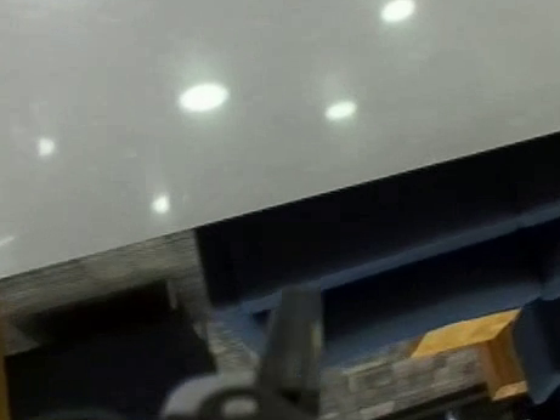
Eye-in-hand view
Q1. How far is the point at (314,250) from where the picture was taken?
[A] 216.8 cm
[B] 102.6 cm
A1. A

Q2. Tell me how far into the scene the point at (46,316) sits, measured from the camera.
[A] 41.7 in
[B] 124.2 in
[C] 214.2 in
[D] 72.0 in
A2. B

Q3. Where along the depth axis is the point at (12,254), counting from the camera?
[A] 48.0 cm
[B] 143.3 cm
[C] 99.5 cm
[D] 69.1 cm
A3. C

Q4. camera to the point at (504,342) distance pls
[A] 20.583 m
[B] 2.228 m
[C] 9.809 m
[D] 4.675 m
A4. D

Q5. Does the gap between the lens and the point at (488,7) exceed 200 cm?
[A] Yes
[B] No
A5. B

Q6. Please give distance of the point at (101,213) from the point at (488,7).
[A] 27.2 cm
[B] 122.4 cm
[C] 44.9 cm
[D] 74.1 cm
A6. C

